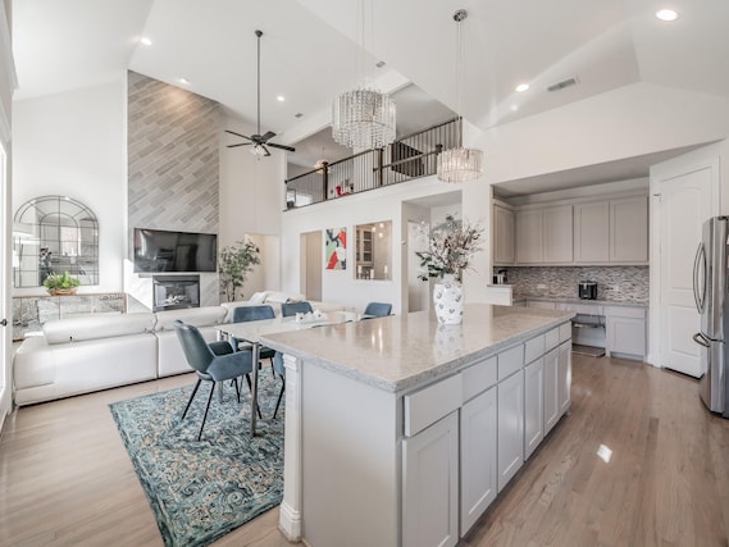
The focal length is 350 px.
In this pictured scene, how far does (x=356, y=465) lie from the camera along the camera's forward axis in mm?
1378

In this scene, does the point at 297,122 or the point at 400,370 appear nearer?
the point at 400,370

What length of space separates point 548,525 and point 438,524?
73 cm

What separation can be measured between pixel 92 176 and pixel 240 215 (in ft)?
9.72

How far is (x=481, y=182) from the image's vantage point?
5340 mm

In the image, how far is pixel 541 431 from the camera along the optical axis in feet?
7.76

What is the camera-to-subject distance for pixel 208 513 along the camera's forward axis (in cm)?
189

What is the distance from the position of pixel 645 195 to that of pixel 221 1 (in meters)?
6.56

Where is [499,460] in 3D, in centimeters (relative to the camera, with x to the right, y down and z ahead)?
(72, 100, 183)

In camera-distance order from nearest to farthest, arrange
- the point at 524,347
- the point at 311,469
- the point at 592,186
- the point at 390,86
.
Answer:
the point at 311,469, the point at 524,347, the point at 592,186, the point at 390,86

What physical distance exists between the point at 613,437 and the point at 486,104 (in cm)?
405

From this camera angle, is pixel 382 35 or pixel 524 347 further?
pixel 382 35

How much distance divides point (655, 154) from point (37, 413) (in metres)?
6.85

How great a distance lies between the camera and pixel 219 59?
652cm

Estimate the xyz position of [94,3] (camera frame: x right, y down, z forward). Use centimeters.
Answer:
(-355, -356, 472)

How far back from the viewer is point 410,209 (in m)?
7.06

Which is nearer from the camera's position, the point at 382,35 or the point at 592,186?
the point at 382,35

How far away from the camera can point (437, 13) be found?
307cm

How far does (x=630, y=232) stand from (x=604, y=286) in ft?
3.01

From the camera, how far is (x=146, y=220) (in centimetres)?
731

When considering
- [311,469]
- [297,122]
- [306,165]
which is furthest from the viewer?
[306,165]

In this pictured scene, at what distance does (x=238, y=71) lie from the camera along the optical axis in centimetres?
687

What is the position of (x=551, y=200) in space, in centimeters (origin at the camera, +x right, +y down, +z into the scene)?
(309, -120, 563)
